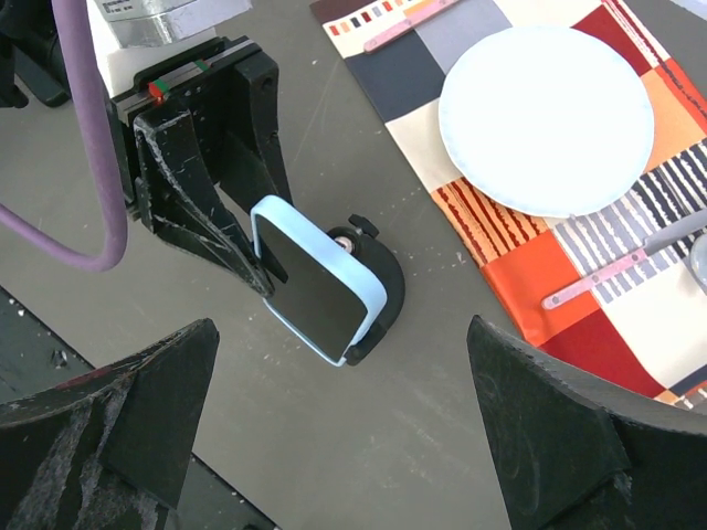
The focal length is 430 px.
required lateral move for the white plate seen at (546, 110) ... Right.
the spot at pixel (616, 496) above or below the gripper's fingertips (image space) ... Below.
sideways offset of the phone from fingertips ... 0.008 m left.
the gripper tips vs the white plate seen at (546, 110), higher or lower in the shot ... Lower.
